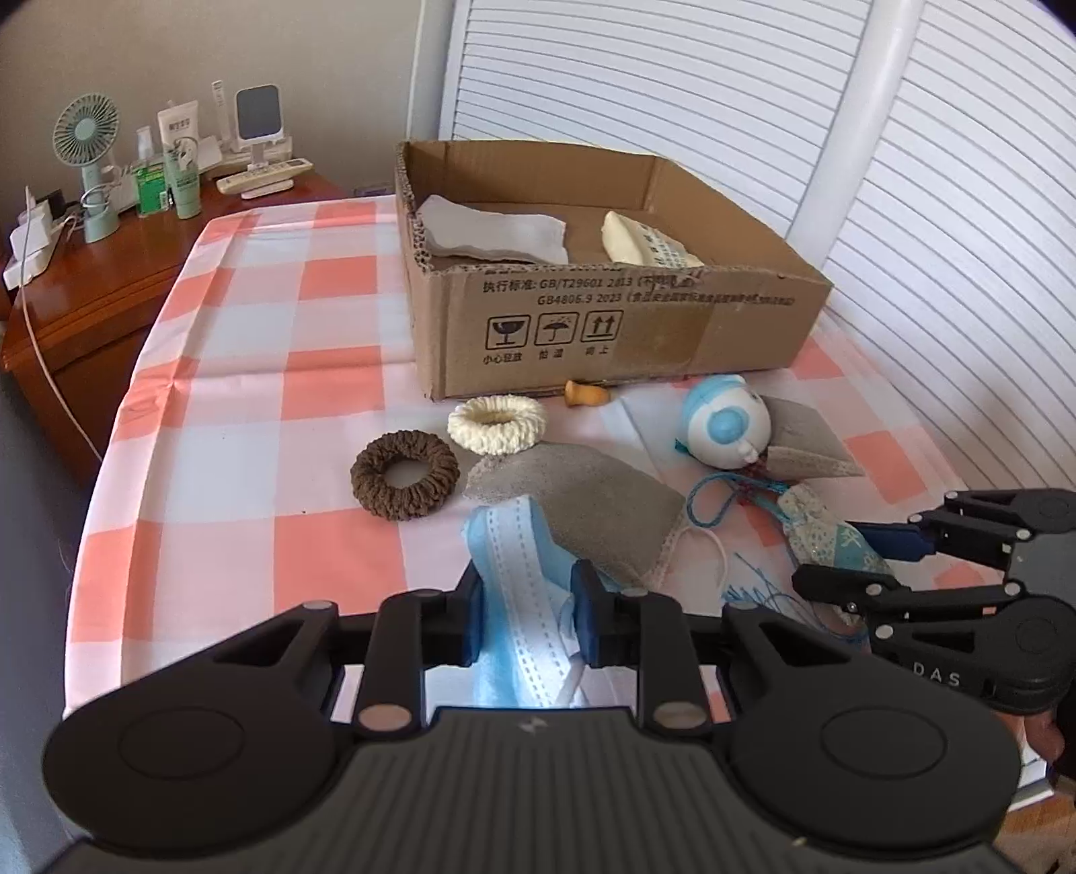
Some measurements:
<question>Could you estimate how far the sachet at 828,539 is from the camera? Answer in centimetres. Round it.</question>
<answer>20 centimetres</answer>
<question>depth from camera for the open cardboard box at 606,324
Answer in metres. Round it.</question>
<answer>0.24 metres</answer>
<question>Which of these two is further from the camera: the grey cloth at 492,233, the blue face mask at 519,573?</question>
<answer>The grey cloth</answer>
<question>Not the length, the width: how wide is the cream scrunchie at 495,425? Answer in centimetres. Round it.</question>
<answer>5 centimetres</answer>
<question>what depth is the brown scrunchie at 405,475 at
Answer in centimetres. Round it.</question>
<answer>22 centimetres</answer>
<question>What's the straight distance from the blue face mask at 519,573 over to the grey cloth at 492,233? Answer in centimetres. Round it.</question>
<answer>27 centimetres</answer>
